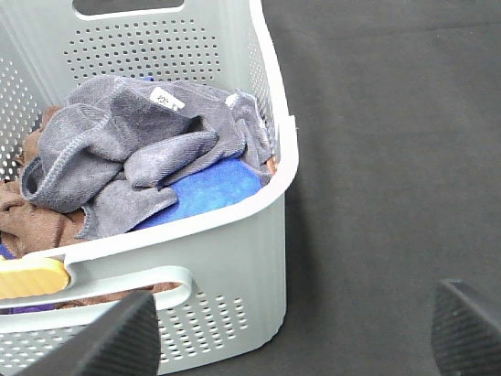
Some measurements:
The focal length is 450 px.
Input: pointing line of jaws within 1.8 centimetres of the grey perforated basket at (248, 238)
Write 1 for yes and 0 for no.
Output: 0
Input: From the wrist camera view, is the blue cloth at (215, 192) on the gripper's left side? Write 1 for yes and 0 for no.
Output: 1
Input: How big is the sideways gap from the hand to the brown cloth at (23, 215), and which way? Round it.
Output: 22 centimetres to the left.
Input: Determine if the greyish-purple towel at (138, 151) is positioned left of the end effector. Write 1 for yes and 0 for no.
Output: 1
